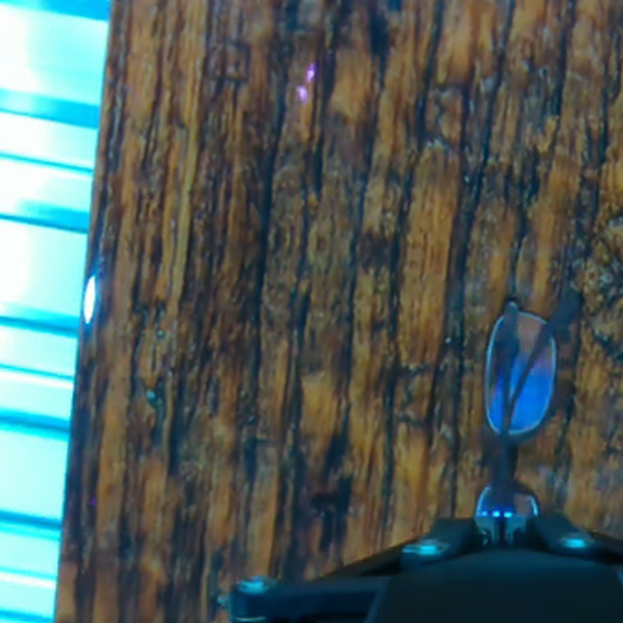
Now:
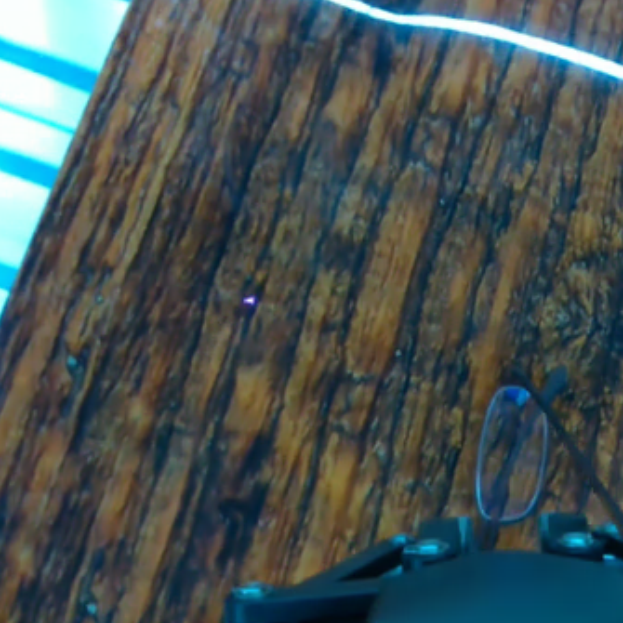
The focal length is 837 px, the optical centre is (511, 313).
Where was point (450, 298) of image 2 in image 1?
[491, 278]
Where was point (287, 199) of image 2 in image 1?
[313, 205]
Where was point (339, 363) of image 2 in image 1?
[394, 358]
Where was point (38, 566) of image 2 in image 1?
[168, 572]
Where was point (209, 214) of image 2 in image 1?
[242, 234]
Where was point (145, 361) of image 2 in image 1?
[217, 384]
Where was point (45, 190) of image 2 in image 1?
[83, 236]
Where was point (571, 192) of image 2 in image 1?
[599, 143]
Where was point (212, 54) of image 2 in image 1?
[205, 65]
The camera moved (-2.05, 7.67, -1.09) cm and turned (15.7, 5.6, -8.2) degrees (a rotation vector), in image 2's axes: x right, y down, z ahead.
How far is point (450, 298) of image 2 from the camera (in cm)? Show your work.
Same point in image 1: (491, 278)
Lens distortion: small
With the camera's turn undone = (491, 278) rotated by (-15.7, -5.6, 8.2) degrees = (395, 502)
Parallax in y = 502 - 298 = 204 px
Pixels from centre = 502 - 313 = 189 px
Depth = (focal length × move down - pixels from centre × move ahead) / parallax = (837 × 7.67 - 189 × (-1.09)) / 204 = (6419.79 - (-206.01)) / 204 = 6625.8 / 204 = 32.5 cm
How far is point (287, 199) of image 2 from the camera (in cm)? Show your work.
Same point in image 1: (313, 205)
Lens distortion: small
With the camera's turn undone = (313, 205) rotated by (-15.7, -5.6, 8.2) degrees = (226, 401)
Parallax in y = 401 - 199 = 202 px
Pixels from centre = 401 - 313 = 88 px
Depth = (focal length × move down - pixels from centre × move ahead) / parallax = (837 × 7.67 - 88 × (-1.09)) / 202 = (6419.79 - (-95.92)) / 202 = 6515.71 / 202 = 32.3 cm
